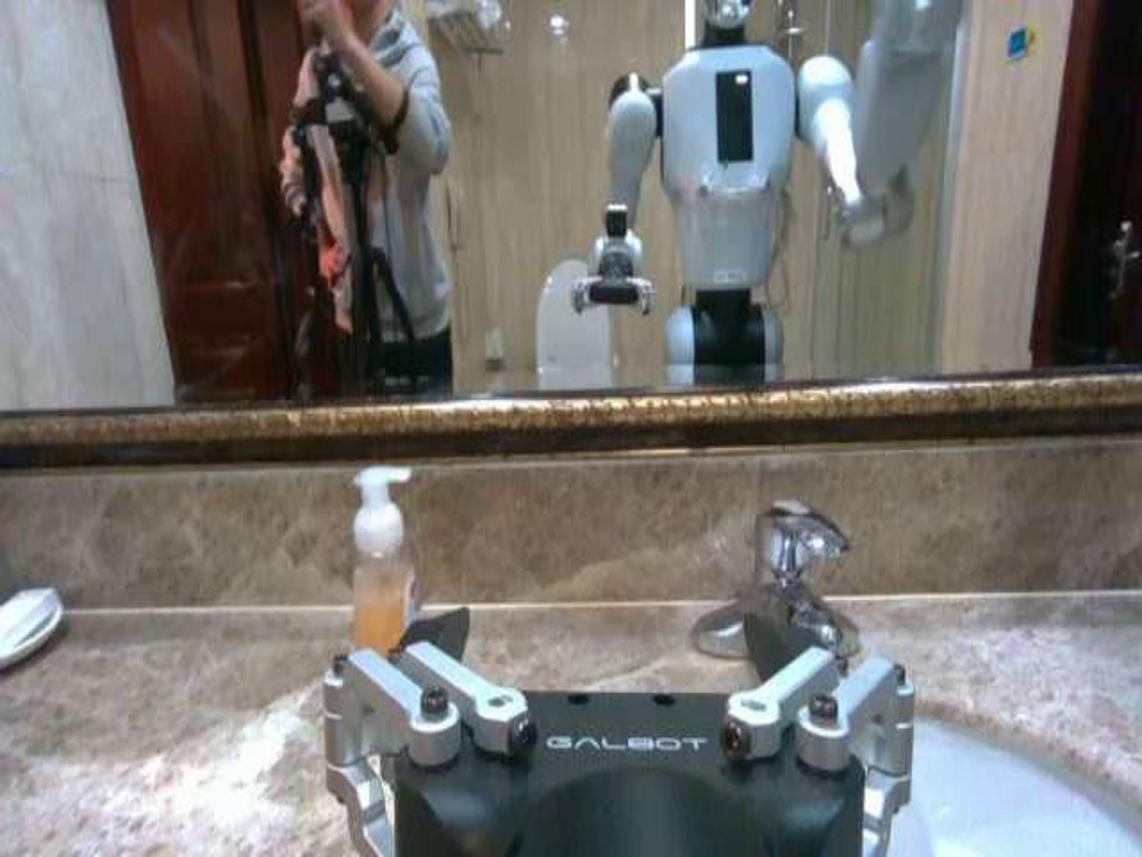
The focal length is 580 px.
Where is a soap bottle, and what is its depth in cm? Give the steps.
Pixel: (386, 599)
Edge pixels: (357, 561), (411, 561)
Size in pixels = 411 - 357 = 54 px
Real size ≈ 4.0 cm
Distance = focal length × real size / size in pixels = 580 × 4.0 / 54 = 43.0 cm
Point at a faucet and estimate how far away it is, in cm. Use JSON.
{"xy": [794, 536], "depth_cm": 40.6}
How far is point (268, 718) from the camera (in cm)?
43.6
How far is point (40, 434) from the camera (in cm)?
53.6
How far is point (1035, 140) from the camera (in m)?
1.428
